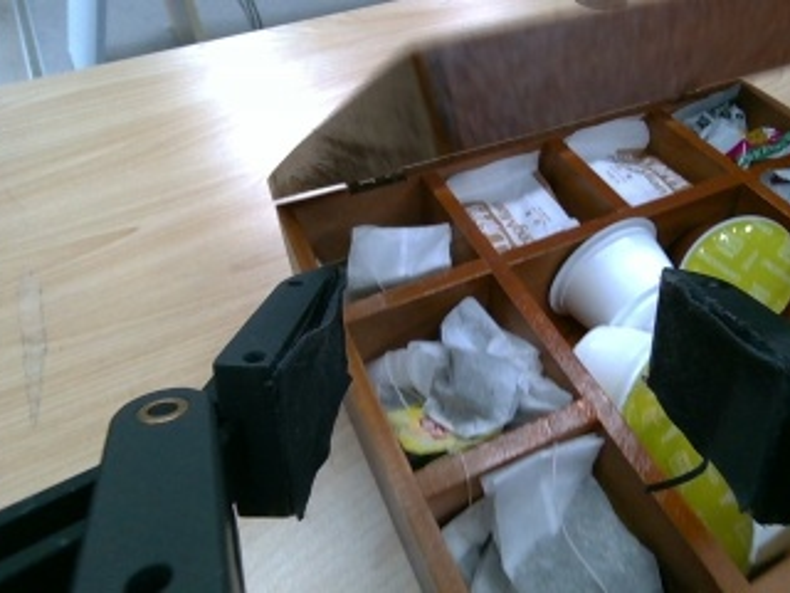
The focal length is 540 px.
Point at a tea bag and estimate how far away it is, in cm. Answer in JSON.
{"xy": [398, 253], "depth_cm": 20.8}
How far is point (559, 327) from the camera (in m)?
0.225
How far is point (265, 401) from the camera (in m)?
0.070
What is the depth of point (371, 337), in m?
0.190
